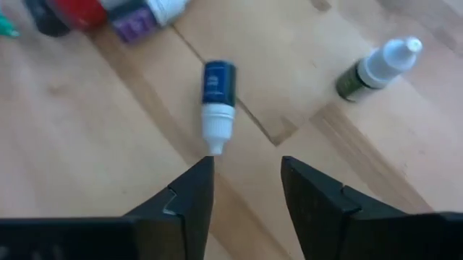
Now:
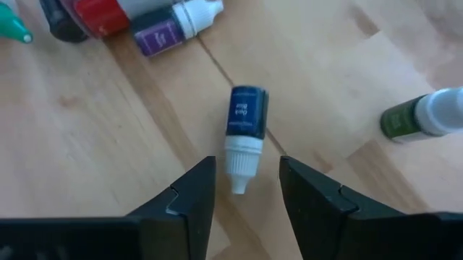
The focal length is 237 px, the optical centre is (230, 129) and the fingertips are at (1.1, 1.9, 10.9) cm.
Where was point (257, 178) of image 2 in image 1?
[232, 140]
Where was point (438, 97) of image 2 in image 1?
[372, 55]
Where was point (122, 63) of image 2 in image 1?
[104, 52]
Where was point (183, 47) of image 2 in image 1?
[159, 34]
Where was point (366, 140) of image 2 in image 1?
[325, 102]
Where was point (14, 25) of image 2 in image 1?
[1, 23]
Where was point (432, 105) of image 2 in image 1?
[367, 62]
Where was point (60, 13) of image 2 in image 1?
[42, 9]
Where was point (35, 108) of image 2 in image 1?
[26, 99]
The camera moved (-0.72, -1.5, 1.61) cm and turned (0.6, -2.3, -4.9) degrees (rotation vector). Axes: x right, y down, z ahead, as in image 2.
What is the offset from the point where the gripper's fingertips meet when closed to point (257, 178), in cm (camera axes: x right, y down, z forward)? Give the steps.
Match in image 1: (232, 140)
Lens distortion: small
Corrected for the turn = (232, 140) rotated by (-0.6, 2.3, 4.9) degrees = (240, 143)
Disparity in y = 143 - 178 = -35 px
Pixels from centre = 143 - 129 = 14 px
Depth = (focal length * move down - pixels from centre * move ahead) / disparity = (237 * (-1.5) - 14 * 1.61) / (-35) = (-355.5 - 22.54) / (-35) = -378.04 / (-35) = 10.8 cm
Right of the camera = (x - centre x) * depth / focal length = (257 - 230) * 10.8 / 237 = 1.2 cm
Down from the camera = (y - centre y) * depth / focal length = (178 - 129) * 10.8 / 237 = 2.2 cm
Offset = (right, down, depth) - fingertips = (1.2, 2.2, 10.8) - (1.1, 1.9, 10.9) = (0.1, 0.3, -0.1) cm
If I closed now, would that point be between the fingertips? yes
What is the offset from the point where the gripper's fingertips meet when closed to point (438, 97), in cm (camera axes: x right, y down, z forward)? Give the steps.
Match in image 1: (372, 55)
Lens distortion: small
Corrected for the turn = (372, 55) rotated by (-0.6, 2.3, 4.9) degrees = (391, 69)
Disparity in x = 391 - 438 = -47 px
Pixels from centre = 391 - 230 = 161 px
Depth = (focal length * move right - pixels from centre * move ahead) / disparity = (237 * (-0.72) - 161 * 1.61) / (-47) = (-170.64 - 259.21) / (-47) = -429.85 / (-47) = 9.1 cm
Right of the camera = (x - centre x) * depth / focal length = (438 - 230) * 9.1 / 237 = 8.0 cm
Down from the camera = (y - centre y) * depth / focal length = (97 - 129) * 9.1 / 237 = -1.2 cm
Offset = (right, down, depth) - fingertips = (8.0, -1.2, 9.1) - (1.1, 1.9, 10.9) = (6.9, -3.1, -1.8) cm
If I closed now, would that point be between the fingertips? no
